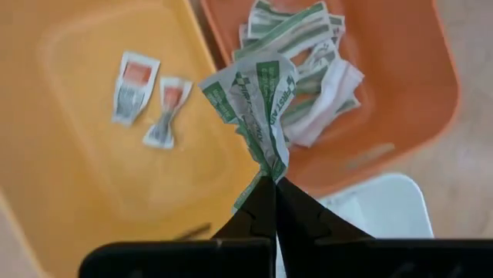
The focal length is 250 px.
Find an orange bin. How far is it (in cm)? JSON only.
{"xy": [394, 43], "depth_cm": 19.4}
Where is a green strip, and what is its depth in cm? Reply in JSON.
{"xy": [293, 20], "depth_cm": 20.6}
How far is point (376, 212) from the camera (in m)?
0.241
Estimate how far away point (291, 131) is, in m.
0.219
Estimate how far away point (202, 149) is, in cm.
22.1
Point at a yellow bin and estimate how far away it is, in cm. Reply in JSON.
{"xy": [98, 190], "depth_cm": 21.0}
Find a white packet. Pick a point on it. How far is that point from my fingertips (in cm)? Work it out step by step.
Where the fingertips would meet: at (271, 185), depth ≈ 11.0 cm
White packet: at (139, 66), depth ≈ 21.2 cm
Ahead = object depth - fingertip depth = 21.2 - 11.0 = 10.2 cm
Right of the fingertips ≈ -10.3 cm
Down from the fingertips ≈ -8.3 cm
Straight-line distance = √(ahead² + right² + down²) = √(10.2² + (-10.3)² + (-8.3)²) = 16.7 cm
